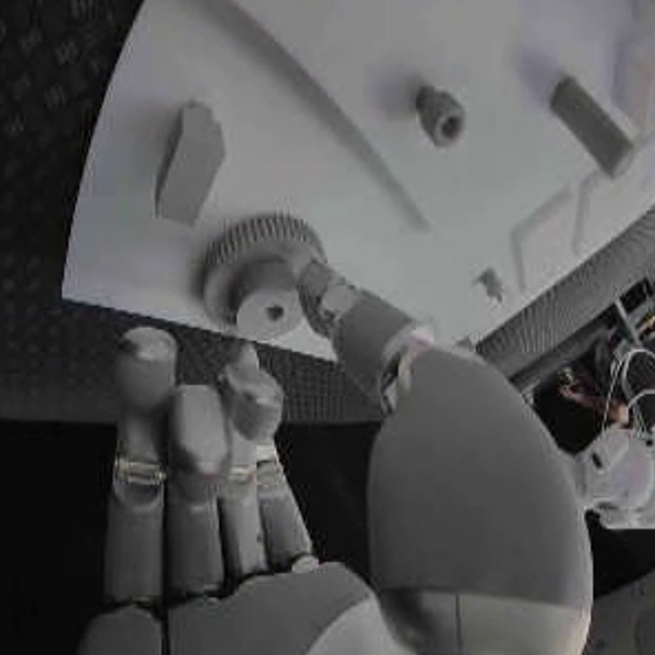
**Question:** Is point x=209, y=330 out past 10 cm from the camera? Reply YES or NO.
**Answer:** YES

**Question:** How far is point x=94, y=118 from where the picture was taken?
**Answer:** 7.0 cm

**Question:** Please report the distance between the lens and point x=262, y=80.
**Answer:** 8.4 cm

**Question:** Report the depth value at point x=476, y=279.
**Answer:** 22.9 cm

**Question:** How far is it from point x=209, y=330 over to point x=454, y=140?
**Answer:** 14.6 cm

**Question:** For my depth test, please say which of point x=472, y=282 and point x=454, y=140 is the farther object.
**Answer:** point x=472, y=282

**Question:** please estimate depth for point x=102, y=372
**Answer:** 15.0 cm

